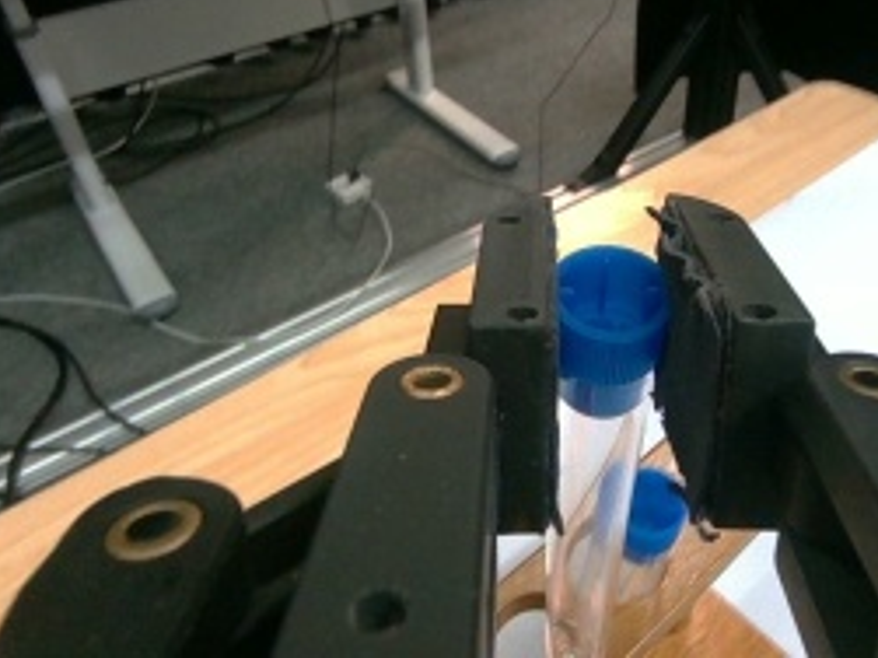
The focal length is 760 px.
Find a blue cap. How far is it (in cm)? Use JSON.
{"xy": [610, 278], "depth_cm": 9.9}
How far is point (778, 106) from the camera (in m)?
0.594
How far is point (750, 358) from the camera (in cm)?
7.6
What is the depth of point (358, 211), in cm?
152.5
